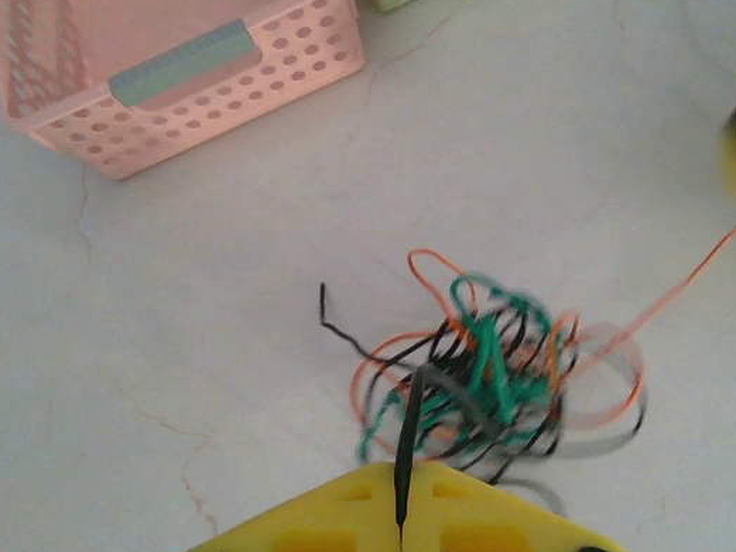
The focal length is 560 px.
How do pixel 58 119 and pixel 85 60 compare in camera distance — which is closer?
pixel 58 119

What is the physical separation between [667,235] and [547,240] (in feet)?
0.207

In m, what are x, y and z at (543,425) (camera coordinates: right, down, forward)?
(0.087, 0.074, 0.270)

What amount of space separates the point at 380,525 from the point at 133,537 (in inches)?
11.43

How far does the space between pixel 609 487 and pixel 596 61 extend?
0.808 ft

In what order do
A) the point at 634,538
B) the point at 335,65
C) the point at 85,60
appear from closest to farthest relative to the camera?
the point at 634,538
the point at 335,65
the point at 85,60

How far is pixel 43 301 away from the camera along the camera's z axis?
1.211 ft

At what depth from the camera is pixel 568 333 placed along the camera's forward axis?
0.286m

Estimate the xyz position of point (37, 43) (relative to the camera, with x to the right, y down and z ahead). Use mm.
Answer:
(-216, -153, 374)

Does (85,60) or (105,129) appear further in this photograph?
(85,60)

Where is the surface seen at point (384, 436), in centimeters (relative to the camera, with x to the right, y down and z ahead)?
(0.9, 8.5, 29.1)

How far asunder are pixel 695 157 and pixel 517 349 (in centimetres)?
14.9

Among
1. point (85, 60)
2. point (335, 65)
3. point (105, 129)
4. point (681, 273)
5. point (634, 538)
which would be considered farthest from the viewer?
point (85, 60)

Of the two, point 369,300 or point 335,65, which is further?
point 335,65

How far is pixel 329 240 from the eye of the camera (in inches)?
13.23

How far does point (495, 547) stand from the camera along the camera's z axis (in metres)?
0.072

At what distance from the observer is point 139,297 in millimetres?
354

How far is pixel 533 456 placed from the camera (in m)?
0.271

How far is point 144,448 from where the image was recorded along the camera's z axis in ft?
1.051

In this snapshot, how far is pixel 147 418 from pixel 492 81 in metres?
0.291

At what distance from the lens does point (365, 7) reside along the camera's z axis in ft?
1.265

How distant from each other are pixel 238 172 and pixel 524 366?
218mm

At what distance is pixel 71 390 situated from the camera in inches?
13.51
